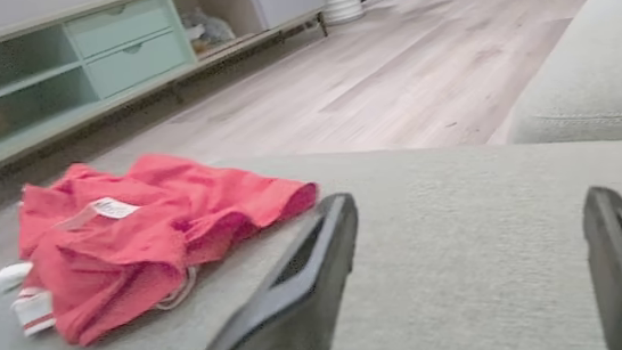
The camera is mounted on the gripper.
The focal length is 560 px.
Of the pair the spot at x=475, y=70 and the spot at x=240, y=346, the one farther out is the spot at x=475, y=70.
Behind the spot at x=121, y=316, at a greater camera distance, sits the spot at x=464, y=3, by 2.67 metres.
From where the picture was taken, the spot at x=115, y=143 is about 2.41 metres away.
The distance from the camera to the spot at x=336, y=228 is 0.10 metres.
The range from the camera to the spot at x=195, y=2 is 2.97 metres.
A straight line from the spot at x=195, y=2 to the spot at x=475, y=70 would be 1.61 metres long.
